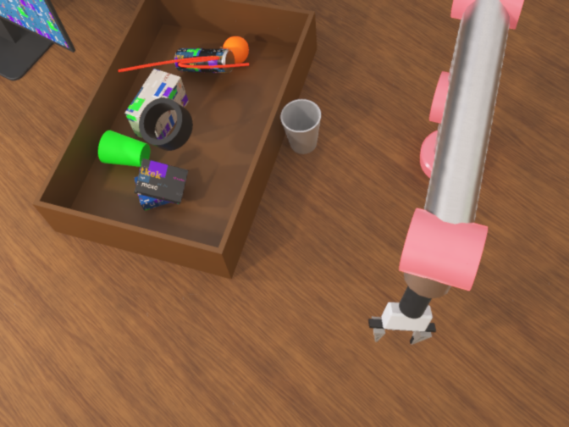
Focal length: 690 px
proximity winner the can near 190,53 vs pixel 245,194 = pixel 245,194
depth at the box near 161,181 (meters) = 1.4
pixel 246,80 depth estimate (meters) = 1.6
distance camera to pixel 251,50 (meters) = 1.6
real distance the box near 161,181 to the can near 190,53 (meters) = 0.3
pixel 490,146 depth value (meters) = 1.5
